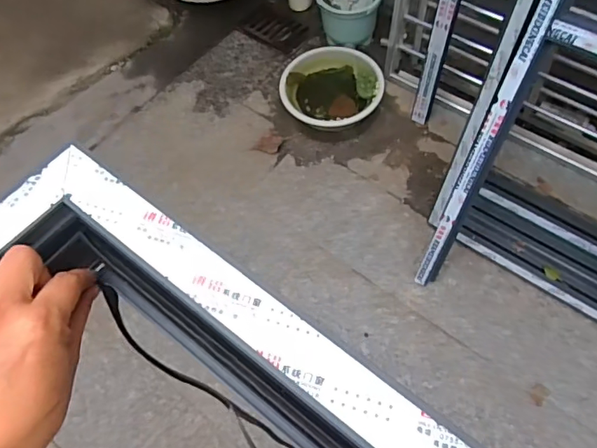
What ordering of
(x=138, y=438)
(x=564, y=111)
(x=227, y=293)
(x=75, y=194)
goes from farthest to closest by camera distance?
(x=564, y=111) → (x=138, y=438) → (x=75, y=194) → (x=227, y=293)

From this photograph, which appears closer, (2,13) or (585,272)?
(585,272)

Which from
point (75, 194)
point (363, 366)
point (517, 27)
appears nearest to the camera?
point (363, 366)

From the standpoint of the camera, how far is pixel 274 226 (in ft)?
5.228

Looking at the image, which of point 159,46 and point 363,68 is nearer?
point 363,68

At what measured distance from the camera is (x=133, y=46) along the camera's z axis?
2.012 m

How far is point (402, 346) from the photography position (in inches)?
56.23

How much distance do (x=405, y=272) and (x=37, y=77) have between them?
1607 mm

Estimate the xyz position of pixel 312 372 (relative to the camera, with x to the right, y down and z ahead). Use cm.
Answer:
(0.8, 8.4, 28.5)

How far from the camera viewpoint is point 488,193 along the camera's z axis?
1.643 m

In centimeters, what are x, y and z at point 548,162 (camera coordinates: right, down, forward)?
(86.2, -21.2, 168.6)

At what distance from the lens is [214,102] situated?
75.46 inches

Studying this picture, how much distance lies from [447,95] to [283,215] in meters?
0.702

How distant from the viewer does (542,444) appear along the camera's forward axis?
1263 millimetres

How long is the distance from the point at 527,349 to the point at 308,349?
1328 millimetres

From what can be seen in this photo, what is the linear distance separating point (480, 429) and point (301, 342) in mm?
1165

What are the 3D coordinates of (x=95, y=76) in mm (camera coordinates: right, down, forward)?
(-750, -547, 1918)

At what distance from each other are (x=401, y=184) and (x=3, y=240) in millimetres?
1442

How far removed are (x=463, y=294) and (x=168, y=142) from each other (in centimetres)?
113.5

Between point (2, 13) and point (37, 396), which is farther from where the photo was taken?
point (2, 13)

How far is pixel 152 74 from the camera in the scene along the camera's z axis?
6.431 ft

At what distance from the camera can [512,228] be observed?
1.550m

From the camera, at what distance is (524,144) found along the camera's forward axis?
171.3 centimetres
